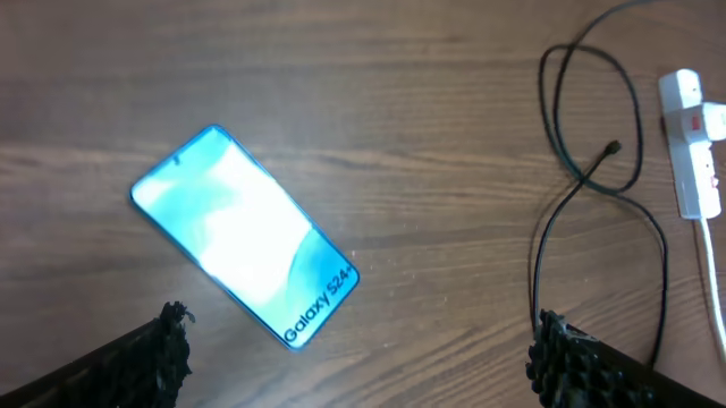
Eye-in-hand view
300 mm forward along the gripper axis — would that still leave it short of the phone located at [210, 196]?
No

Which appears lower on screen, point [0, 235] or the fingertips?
The fingertips are lower in the frame.

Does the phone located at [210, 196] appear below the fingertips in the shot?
No.

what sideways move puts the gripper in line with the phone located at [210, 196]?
10.3 cm to the left, more or less.

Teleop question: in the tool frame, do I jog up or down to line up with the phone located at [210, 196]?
You'd move down.

